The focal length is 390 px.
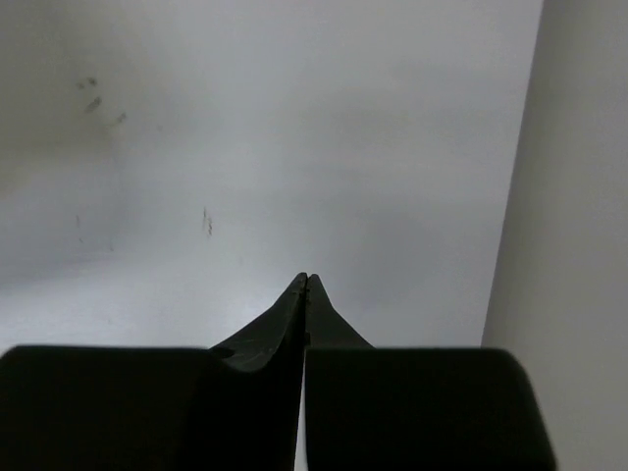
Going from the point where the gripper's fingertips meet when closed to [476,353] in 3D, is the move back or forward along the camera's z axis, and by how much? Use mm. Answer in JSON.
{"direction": "back", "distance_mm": 115}

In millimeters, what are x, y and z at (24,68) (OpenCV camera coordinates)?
(-156, -86, 199)

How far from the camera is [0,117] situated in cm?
20.0

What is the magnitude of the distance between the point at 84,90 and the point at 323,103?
0.14 metres

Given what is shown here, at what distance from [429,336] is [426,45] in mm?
223

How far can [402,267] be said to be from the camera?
11.69 inches

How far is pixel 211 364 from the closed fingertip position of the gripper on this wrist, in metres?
0.11

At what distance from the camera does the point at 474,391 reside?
3.2 cm

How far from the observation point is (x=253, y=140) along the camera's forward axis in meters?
0.24

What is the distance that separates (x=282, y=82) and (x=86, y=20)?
10.9 centimetres

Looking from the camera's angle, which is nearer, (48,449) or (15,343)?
(48,449)

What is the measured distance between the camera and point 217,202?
24.4 cm

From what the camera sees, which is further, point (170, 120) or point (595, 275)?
point (595, 275)

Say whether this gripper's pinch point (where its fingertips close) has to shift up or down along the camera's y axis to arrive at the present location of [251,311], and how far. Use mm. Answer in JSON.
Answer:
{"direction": "down", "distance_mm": 35}

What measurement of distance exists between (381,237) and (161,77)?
178 mm

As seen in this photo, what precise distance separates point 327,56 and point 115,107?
131 mm

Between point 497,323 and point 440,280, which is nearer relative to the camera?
point 440,280

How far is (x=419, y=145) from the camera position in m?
0.28

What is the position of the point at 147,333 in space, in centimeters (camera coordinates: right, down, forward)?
(-11.3, 6.5, 24.7)

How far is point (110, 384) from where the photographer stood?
3.2cm

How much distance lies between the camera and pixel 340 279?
11.12 inches

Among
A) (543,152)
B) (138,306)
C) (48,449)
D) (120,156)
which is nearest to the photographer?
(48,449)

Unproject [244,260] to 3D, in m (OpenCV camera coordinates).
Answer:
(-0.052, 0.019, 0.257)

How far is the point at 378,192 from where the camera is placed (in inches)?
10.92

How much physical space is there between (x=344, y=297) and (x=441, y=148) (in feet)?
0.43

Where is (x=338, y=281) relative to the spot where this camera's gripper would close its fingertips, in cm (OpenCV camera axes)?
(1.7, 1.6, 13.3)

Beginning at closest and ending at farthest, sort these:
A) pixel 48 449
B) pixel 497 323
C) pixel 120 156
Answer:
pixel 48 449 → pixel 120 156 → pixel 497 323
